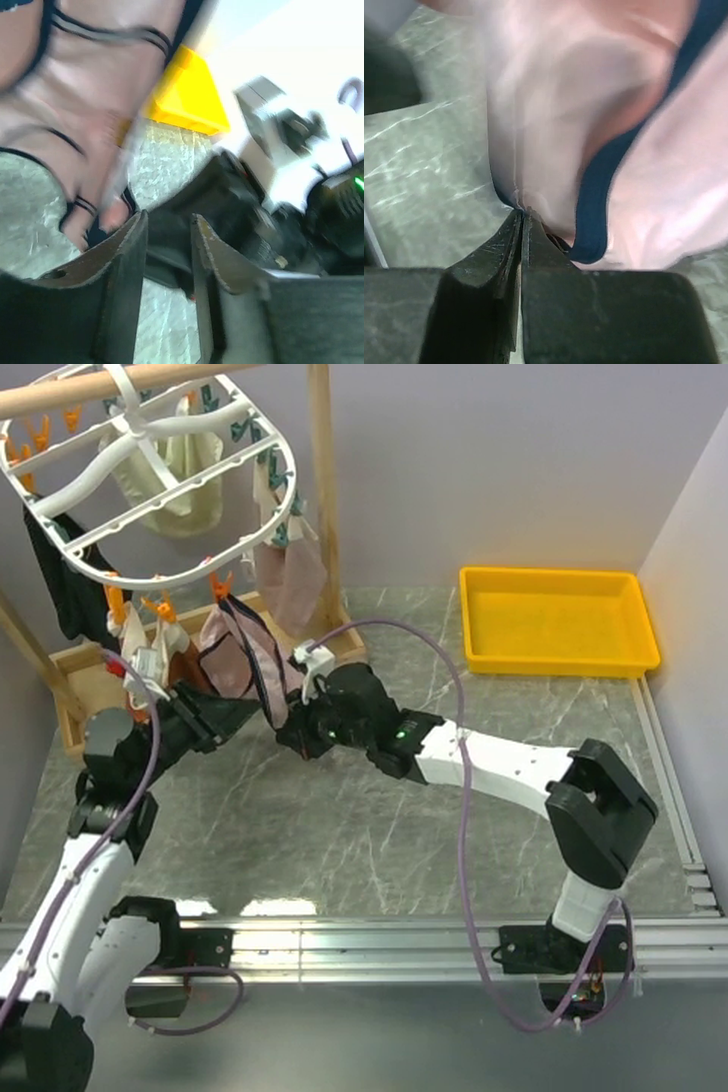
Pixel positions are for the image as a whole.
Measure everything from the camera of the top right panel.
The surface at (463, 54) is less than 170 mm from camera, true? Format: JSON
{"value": false}
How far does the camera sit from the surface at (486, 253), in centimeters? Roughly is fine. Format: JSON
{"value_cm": 9}
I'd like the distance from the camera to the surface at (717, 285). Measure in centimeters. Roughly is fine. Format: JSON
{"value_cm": 25}
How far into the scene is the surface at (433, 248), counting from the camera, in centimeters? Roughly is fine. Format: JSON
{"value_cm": 36}
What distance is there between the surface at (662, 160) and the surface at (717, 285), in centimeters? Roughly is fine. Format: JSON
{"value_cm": 12}
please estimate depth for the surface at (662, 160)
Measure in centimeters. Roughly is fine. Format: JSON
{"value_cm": 24}
